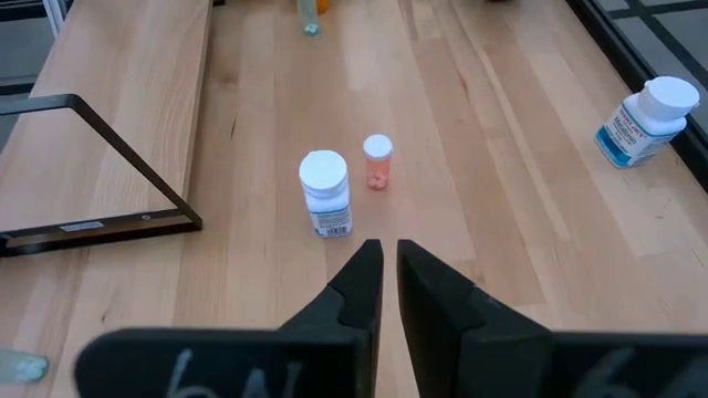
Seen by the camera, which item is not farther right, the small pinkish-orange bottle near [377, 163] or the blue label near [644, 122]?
the small pinkish-orange bottle
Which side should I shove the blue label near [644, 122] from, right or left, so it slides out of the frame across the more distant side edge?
right
